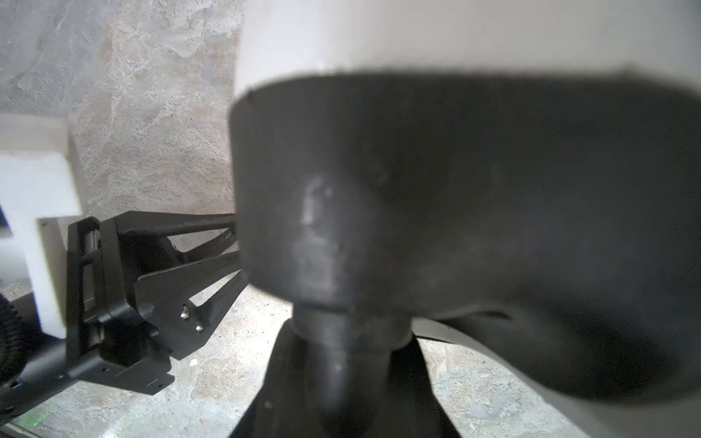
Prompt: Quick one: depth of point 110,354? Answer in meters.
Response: 0.130

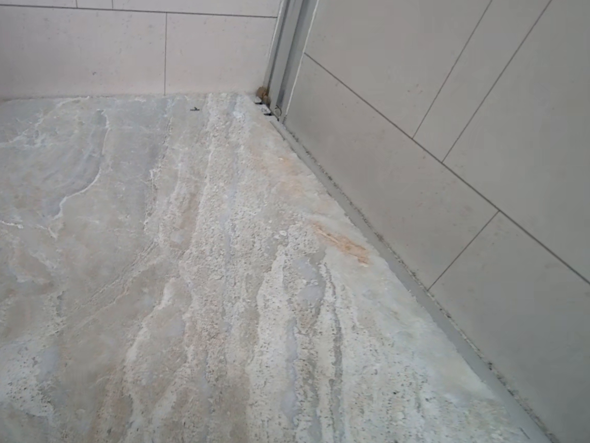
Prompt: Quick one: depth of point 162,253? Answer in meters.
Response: 0.239

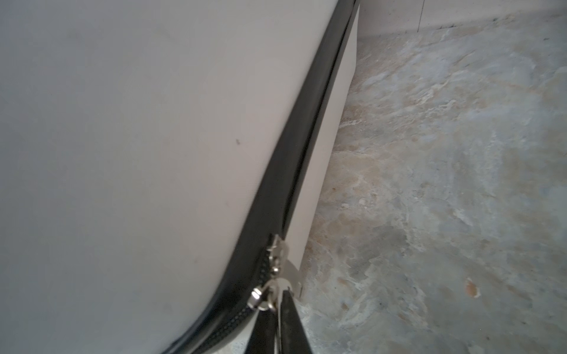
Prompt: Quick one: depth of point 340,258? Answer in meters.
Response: 0.179

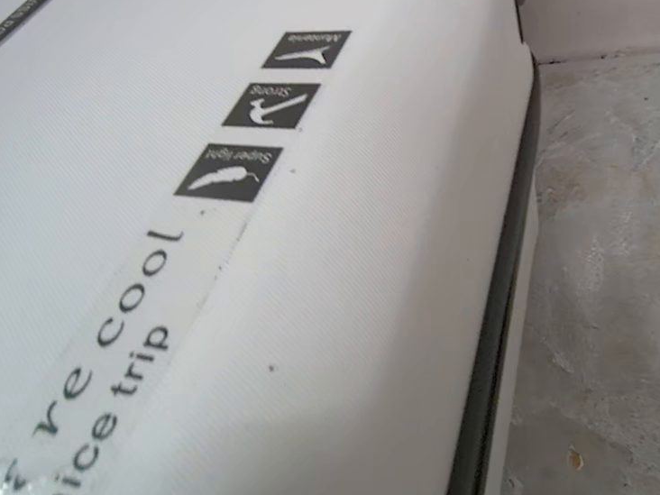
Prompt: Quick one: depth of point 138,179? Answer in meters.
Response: 0.196

